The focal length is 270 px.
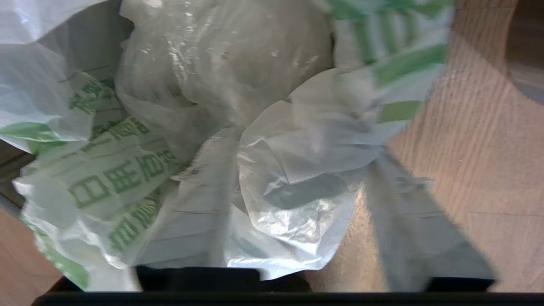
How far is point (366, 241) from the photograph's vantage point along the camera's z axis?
0.537m

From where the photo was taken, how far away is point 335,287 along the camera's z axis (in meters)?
0.604
